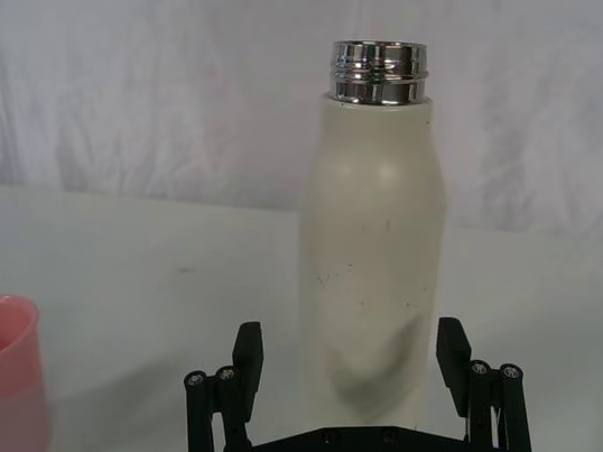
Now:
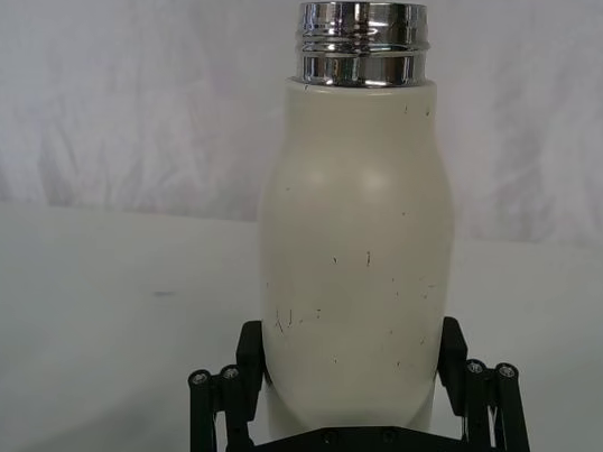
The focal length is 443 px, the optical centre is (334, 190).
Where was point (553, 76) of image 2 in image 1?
[536, 82]
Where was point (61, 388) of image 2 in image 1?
[107, 349]
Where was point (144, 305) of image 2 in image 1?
[169, 282]
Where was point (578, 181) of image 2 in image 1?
[557, 177]
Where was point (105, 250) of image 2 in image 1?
[127, 233]
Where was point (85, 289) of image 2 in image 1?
[114, 268]
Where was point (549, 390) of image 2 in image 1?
[523, 353]
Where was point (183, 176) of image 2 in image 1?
[194, 166]
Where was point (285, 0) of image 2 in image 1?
[294, 6]
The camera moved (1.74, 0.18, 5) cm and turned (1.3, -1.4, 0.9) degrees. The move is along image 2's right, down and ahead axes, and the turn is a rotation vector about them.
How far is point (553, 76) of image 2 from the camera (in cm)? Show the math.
Same point in image 1: (536, 82)
Lens distortion: small
Without the rotation = (536, 82) rotated by (-1.3, 1.4, -0.9) degrees = (546, 88)
Disparity in y = 88 - 76 = 12 px
Pixels from centre = 88 - 190 = -102 px
Depth = (focal length · move down - pixels from centre · move ahead) / disparity = (443 · 0.18 - (-102) · 5) / 12 = (79.74 - (-510)) / 12 = 589.74 / 12 = 49.1 cm
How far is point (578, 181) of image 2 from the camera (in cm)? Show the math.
Same point in image 1: (557, 177)
Lens distortion: small
Without the rotation = (557, 177) rotated by (-1.3, 1.4, -0.9) degrees = (570, 183)
Disparity in x = 570 - 578 = -8 px, too small to triangulate
Estimated depth ≈ 51.4 cm
